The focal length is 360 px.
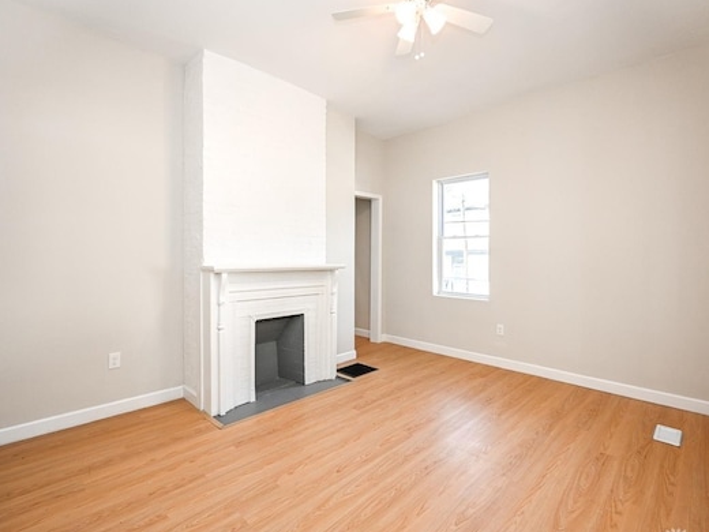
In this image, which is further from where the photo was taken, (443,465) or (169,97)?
(169,97)

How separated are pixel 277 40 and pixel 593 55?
2.58 metres

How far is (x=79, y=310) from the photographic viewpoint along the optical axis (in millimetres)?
2797

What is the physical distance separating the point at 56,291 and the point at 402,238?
12.1 feet

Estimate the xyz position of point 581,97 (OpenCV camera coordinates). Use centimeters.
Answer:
(216, -159, 339)

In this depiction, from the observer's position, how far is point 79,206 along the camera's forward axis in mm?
2797

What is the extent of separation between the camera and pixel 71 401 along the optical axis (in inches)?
109

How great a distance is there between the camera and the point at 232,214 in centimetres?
325

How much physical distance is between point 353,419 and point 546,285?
2362 millimetres

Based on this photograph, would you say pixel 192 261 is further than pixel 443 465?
Yes

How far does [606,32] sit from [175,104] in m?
3.49

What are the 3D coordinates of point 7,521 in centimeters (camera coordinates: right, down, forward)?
(-165, 122, 179)

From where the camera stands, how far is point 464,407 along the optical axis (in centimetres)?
297

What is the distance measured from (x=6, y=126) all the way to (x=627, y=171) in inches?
186

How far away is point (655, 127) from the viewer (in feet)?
9.74

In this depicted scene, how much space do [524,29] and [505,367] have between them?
3160mm

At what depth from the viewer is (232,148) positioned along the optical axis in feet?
10.7

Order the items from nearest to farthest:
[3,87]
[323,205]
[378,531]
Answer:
[378,531]
[3,87]
[323,205]

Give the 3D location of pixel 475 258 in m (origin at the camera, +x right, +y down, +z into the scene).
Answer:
(1.48, -0.08, 4.37)

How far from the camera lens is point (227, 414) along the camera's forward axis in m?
2.95

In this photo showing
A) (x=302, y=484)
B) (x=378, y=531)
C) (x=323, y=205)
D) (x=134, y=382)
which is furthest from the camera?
(x=323, y=205)

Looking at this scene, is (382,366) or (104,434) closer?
(104,434)

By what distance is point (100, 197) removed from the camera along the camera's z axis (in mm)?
2887
